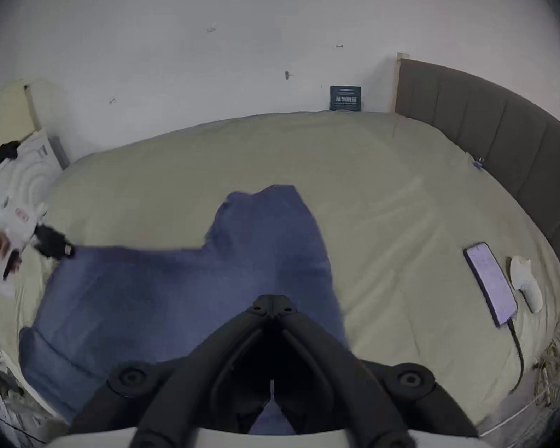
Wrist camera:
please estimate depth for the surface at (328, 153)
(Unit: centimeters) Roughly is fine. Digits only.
52
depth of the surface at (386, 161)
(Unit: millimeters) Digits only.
475
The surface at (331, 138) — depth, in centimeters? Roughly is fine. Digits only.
60
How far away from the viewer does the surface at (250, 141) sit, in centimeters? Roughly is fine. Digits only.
62
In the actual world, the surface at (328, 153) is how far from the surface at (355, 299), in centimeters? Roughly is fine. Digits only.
40
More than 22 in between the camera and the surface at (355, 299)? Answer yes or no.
No.
